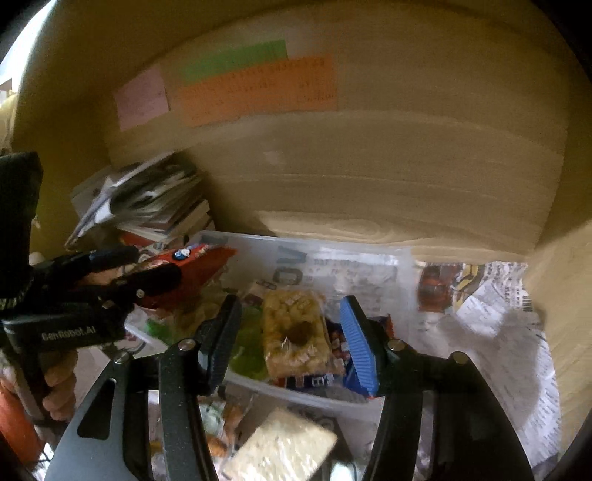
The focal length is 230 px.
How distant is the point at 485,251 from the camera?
0.753 ft

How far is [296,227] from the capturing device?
0.321 metres

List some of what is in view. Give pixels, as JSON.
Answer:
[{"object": "clear plastic box", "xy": [370, 259]}, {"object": "red packet", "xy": [200, 263]}]

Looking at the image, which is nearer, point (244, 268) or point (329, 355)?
point (329, 355)

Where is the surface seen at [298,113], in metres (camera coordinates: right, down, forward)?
(0.009, -0.144, 0.221)

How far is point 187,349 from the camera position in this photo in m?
0.070

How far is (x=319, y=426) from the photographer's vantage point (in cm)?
12.5

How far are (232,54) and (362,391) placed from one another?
36.0 cm

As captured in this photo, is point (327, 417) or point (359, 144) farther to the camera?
point (359, 144)

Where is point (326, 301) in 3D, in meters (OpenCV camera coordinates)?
(0.044, 0.068, 0.270)

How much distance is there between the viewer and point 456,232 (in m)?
0.237

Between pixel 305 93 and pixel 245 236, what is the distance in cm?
17.4

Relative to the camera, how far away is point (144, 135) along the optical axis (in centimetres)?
29.7

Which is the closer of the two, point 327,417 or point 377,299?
point 327,417

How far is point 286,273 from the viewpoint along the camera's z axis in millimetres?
316

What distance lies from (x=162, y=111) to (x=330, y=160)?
260 millimetres

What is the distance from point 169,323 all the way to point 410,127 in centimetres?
29.3

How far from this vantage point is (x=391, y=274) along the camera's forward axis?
28.0 cm
